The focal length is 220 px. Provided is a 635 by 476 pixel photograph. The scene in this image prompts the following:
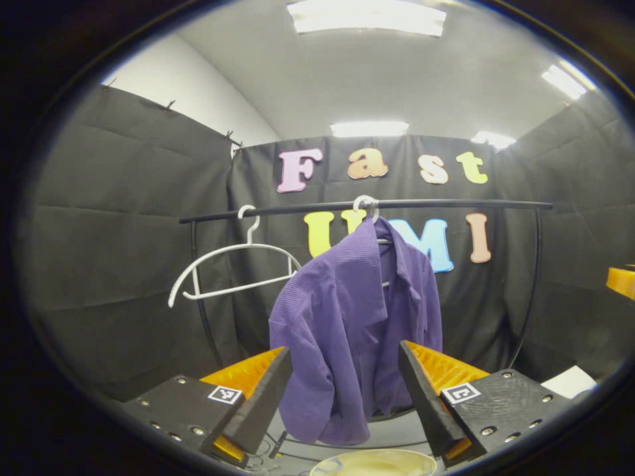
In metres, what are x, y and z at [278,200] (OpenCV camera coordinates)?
(-0.244, -0.259, 1.262)

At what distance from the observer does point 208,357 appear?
836 mm

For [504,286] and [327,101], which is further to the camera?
[327,101]

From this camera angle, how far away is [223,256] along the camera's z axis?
113.7 cm

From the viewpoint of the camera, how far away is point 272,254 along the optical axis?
1.139m

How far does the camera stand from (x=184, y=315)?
0.810 meters

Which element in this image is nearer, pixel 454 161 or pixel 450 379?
pixel 450 379

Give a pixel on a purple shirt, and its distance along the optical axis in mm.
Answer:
[352, 330], 371 mm

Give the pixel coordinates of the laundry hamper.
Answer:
(372, 463)

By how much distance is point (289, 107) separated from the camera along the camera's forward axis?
2.271 m

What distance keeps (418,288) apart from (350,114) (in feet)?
9.589

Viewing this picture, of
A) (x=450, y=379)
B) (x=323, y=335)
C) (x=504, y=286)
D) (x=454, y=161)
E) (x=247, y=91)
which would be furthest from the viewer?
(x=247, y=91)

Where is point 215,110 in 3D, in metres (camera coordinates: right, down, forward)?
(-0.937, -1.257, 1.371)

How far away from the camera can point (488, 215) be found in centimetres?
94.5

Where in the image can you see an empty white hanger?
(233, 264)

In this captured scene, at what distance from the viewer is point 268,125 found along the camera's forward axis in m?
2.653

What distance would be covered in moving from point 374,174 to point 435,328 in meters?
1.007

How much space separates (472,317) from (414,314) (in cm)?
94.0

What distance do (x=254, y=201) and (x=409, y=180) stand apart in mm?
943

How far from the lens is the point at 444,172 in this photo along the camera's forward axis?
108.0 centimetres

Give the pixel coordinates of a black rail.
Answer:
[445,204]
